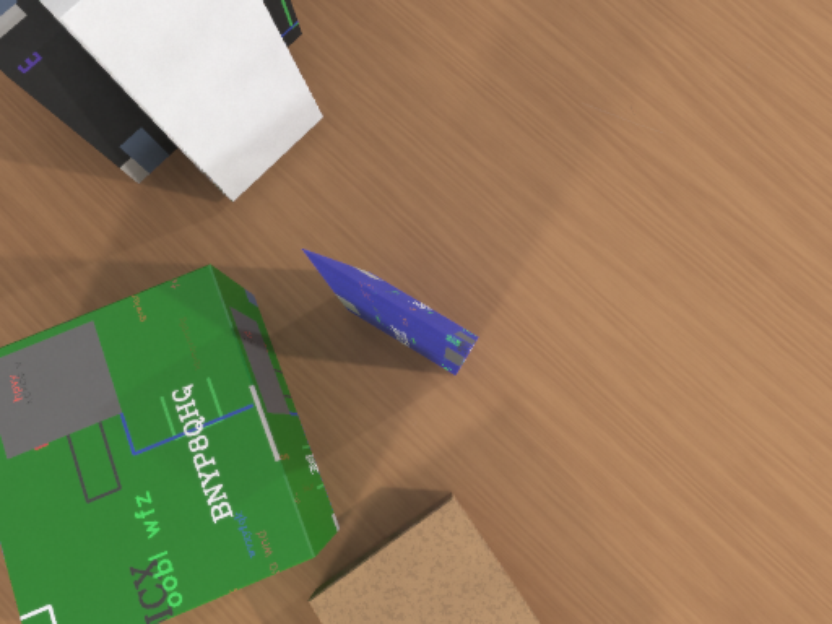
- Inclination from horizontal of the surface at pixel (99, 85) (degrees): 90
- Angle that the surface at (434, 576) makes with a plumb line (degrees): 90
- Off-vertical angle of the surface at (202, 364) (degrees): 90
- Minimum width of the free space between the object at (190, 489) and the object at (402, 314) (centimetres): 4.1
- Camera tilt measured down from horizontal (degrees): 80
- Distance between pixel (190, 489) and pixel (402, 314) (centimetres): 10.8
